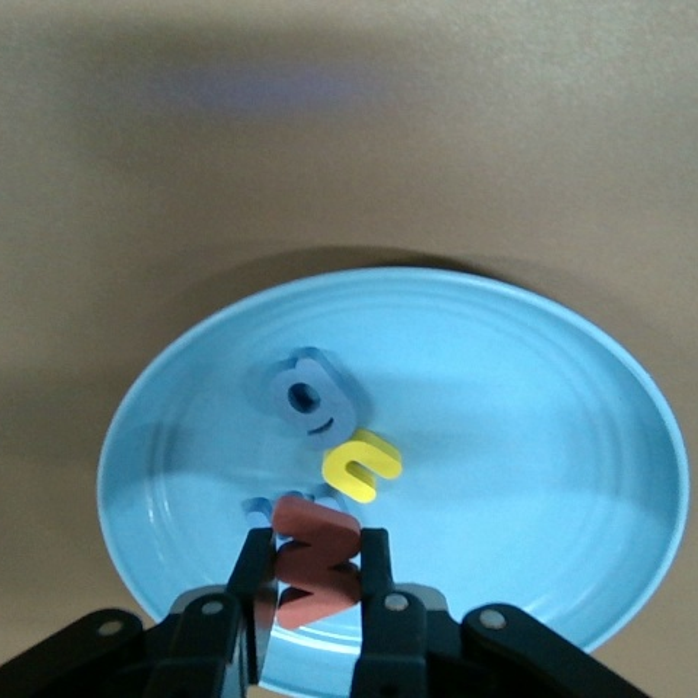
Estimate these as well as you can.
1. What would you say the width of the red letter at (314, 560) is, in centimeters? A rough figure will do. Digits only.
2
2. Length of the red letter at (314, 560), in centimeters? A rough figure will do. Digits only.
3
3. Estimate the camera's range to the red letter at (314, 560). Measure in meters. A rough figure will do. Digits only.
0.14
